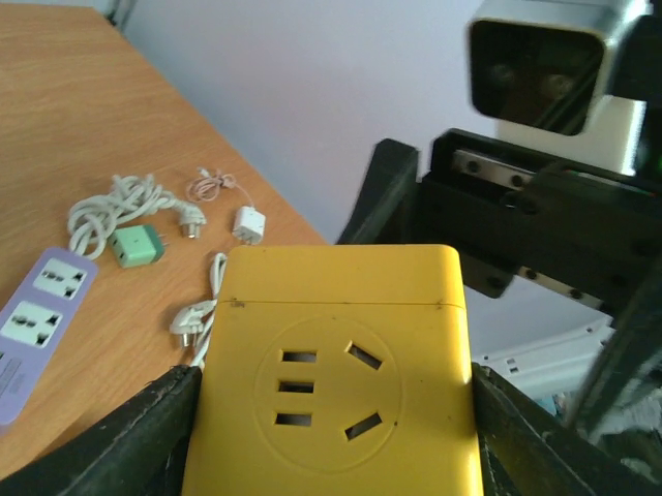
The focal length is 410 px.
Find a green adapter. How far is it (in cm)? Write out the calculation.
Location: (140, 246)
Endpoints: (133, 225), (141, 265)
Span in pixels = √((141 − 133)² + (265 − 225)²) = 41 px
Actual span ≈ 4.6 cm
Depth = focal length × actual span / span in pixels = 410 × 4.6 / 41 = 46.0 cm
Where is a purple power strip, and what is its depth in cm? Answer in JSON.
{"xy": [41, 310], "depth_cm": 34.3}
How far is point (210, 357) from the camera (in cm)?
8.9
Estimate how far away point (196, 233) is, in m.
0.528
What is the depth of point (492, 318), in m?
0.769
